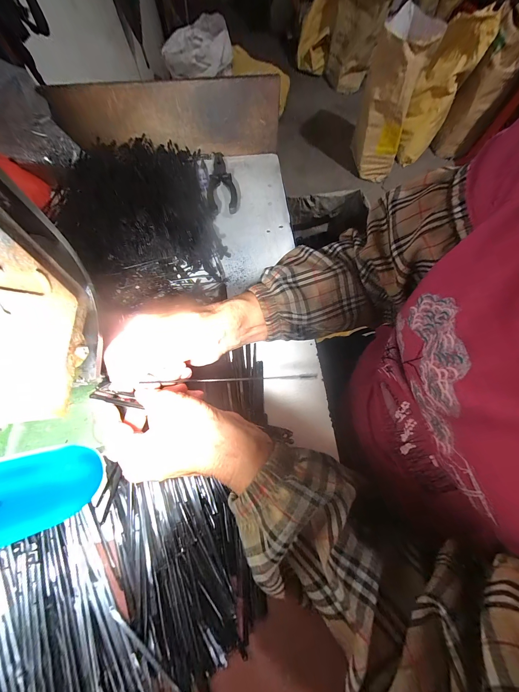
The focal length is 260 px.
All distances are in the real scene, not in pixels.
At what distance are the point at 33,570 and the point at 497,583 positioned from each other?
0.341 metres

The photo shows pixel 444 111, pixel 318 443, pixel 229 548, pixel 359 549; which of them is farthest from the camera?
pixel 444 111

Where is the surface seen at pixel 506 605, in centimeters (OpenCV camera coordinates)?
(12.8, 13.5, 13.2)

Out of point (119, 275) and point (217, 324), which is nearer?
point (217, 324)

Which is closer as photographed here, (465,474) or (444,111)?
(465,474)

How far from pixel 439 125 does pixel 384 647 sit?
8.281 ft

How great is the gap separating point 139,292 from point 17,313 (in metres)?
0.252

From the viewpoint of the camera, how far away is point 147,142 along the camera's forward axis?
0.489 m

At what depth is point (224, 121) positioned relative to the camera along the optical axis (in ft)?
1.540

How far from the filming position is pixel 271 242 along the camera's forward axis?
41.2 cm

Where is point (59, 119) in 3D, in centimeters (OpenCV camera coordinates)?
(-34.2, -38.6, 43.6)

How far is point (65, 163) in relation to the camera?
0.444 metres

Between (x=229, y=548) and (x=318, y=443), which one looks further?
(x=318, y=443)

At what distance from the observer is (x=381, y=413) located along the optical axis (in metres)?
0.305

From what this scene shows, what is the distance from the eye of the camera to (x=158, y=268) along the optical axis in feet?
1.219

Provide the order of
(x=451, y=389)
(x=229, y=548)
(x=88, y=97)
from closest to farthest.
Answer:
(x=451, y=389) < (x=229, y=548) < (x=88, y=97)

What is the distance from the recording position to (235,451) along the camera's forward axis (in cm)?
17.7

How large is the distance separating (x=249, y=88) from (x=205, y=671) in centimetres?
73.0

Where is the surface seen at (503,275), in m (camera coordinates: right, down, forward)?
(0.155, -0.045, 0.162)

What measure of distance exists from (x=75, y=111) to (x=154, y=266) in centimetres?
33.1

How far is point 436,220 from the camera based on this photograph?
0.217m

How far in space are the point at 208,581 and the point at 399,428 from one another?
0.232 metres

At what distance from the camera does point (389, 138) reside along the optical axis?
5.206 ft
